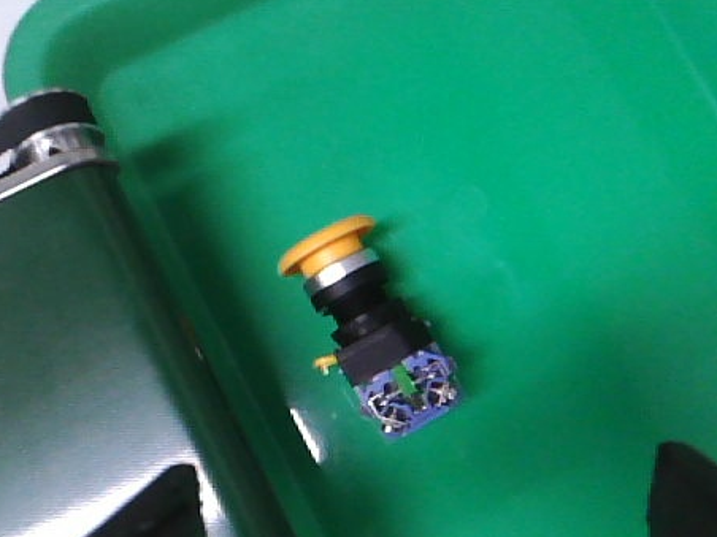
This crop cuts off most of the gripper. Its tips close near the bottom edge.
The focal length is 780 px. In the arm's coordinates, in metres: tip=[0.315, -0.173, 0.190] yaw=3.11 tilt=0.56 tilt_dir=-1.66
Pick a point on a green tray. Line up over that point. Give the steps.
Green tray: at (654, 246)
Spot straight below the gripper: (419, 479)
Error right in the image ≈ 0.093 m
Error up in the image ≈ 0.086 m
Image right, in the arm's axes = (cos(yaw), sin(yaw)) = (cos(3.11), sin(3.11)) = (-1.000, 0.032)
Image up, in the arm's axes = (-sin(yaw), cos(yaw)) = (-0.032, -1.000)
Move = error right * image right + error up * image up = 0.093 * (-1.000, 0.032) + 0.086 * (-0.032, -1.000) = (-0.096, -0.083) m
New position = tip + move = (0.315, -0.173) + (-0.096, -0.083) = (0.219, -0.256) m
Length of the move = sqrt((-0.096)^2 + (-0.083)^2) = 0.127 m
Already lined up (within 0.02 m)? 0.127 >= 0.02, so no
